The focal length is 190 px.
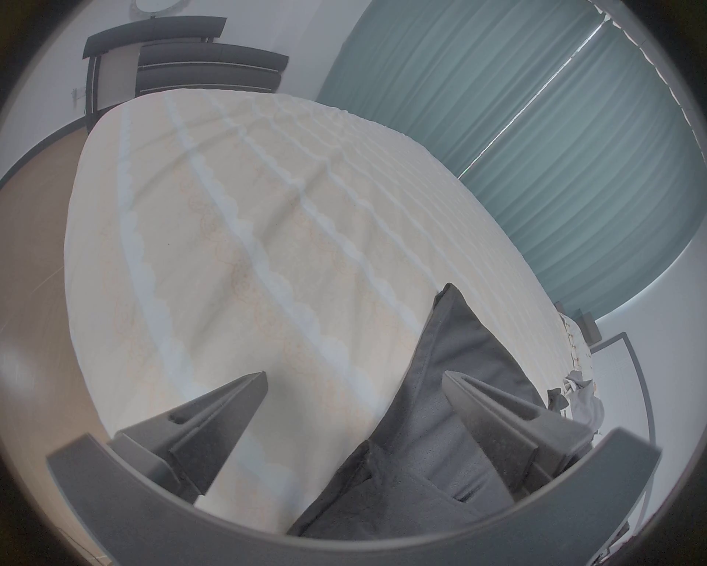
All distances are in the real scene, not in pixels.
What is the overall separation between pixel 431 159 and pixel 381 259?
95.3 centimetres

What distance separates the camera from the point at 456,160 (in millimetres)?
1187

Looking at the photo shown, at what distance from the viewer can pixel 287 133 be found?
254mm

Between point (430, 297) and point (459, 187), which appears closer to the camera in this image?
point (430, 297)

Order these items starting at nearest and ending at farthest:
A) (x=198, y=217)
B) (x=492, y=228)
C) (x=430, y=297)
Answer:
(x=198, y=217) → (x=430, y=297) → (x=492, y=228)

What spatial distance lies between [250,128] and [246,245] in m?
0.227

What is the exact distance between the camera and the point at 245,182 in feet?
0.511

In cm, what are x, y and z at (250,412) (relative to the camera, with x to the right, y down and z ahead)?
(-4.8, 6.0, 7.2)

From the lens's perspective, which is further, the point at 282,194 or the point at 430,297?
the point at 430,297

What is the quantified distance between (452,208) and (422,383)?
47.2 cm

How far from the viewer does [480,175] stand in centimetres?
113.6

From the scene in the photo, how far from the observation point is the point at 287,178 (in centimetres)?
18.6

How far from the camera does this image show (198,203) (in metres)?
0.121

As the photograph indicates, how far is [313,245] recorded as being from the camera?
0.160 m

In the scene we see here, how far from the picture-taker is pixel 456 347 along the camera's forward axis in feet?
0.583

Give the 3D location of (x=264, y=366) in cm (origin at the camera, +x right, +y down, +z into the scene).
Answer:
(-5.0, 4.7, 9.8)

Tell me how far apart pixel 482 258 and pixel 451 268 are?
0.176 meters

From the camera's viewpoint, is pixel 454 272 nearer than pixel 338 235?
No

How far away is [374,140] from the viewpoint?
467mm

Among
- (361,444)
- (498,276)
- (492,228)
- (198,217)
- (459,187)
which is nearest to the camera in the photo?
(361,444)

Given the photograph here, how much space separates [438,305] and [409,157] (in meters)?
0.593

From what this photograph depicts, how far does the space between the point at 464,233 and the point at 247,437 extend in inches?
18.72

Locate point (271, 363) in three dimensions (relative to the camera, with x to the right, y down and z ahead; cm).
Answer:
(-4.7, 4.6, 10.1)
